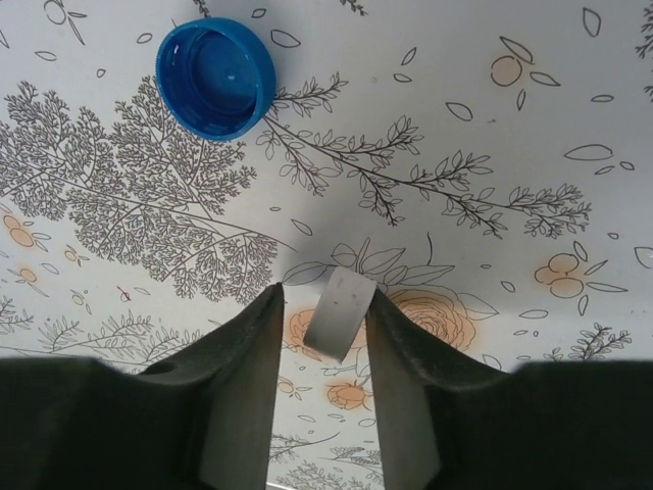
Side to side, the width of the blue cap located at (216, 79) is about 3.2 cm.
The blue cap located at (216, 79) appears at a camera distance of 11.8 cm.
